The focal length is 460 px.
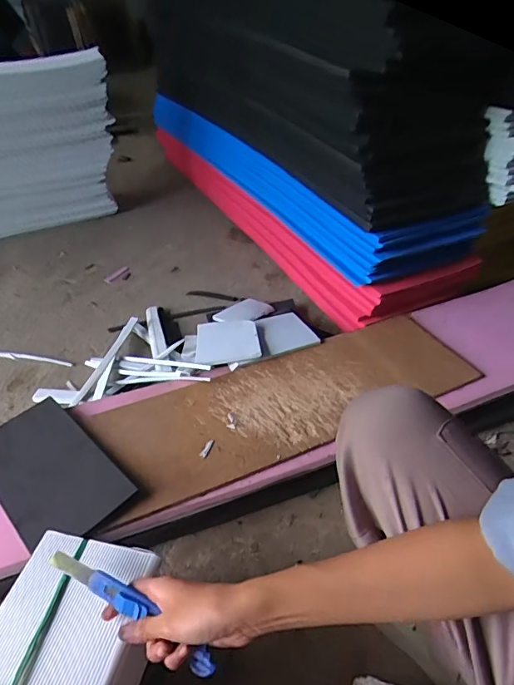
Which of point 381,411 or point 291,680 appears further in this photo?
point 291,680

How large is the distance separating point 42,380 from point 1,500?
377 mm

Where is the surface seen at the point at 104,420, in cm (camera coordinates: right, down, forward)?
(-26.1, 13.3, 78.9)

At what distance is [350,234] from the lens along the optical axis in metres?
0.957

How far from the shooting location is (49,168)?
1362 mm

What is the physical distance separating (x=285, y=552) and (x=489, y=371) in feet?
1.630

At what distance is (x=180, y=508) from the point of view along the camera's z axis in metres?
0.672

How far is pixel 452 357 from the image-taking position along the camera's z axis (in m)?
0.882

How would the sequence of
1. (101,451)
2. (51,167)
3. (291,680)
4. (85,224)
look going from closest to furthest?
1. (291,680)
2. (101,451)
3. (51,167)
4. (85,224)

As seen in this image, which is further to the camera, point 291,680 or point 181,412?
point 181,412

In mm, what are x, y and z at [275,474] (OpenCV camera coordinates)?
(29, 204, 714)

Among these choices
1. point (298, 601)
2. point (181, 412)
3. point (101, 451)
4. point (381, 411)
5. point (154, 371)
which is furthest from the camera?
point (154, 371)

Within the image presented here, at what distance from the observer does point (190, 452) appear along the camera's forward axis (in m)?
0.738

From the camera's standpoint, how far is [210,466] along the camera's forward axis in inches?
28.11

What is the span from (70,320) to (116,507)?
0.624 meters

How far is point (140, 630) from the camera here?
38.2 centimetres

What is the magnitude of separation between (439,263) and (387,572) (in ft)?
2.594

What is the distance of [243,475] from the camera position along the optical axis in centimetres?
70.5

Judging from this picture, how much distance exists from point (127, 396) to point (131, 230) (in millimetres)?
764

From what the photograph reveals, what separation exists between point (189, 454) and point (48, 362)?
18.66 inches

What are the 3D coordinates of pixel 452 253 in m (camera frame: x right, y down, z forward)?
(0.427, -0.196, 1.011)

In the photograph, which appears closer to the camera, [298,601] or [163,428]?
[298,601]

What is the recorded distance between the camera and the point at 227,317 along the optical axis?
1063mm
